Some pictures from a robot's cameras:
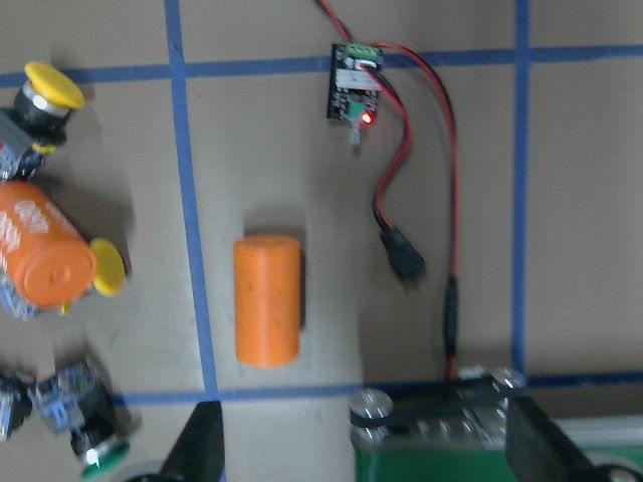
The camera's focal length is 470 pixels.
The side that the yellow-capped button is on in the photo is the left.
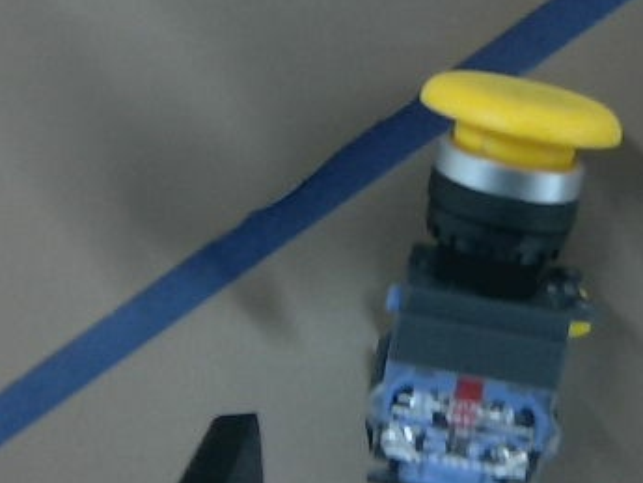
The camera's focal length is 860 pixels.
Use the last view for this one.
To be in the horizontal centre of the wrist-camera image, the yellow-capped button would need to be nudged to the left.
